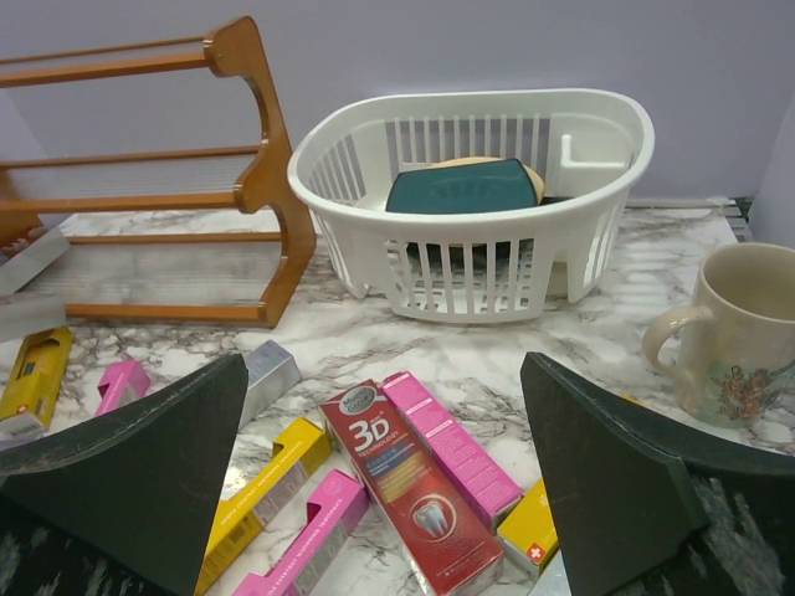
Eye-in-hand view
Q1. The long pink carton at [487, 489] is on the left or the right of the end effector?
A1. right

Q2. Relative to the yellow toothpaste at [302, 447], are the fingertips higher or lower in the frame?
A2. higher

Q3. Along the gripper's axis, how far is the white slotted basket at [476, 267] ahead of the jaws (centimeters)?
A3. roughly 26.5 cm

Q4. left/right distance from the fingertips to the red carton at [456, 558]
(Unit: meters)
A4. right by 0.044 m

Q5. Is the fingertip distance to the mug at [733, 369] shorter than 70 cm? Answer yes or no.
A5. yes

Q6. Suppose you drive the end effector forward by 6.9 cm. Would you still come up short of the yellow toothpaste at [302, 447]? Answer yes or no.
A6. yes

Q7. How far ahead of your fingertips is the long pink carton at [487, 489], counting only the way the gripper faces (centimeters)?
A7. roughly 4.7 cm

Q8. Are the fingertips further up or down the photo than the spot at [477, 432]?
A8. up

